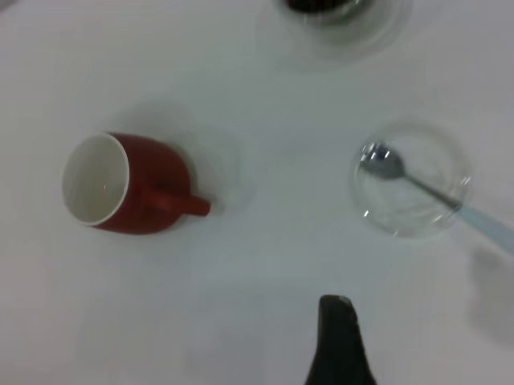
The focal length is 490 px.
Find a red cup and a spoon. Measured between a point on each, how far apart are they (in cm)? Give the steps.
Red cup: at (127, 184), depth ≈ 39.3 cm
Spoon: at (381, 160), depth ≈ 38.6 cm
Offset in the image plane ≈ 20.2 cm
Depth offset = 39.3 - 38.6 = 0.7 cm
Total distance = √(offset in the image plane² + depth offset²) = √(20.2² + 0.7²) = 20.2 cm
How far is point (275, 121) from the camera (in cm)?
44.0
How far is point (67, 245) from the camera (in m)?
0.543
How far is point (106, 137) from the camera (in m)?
0.412
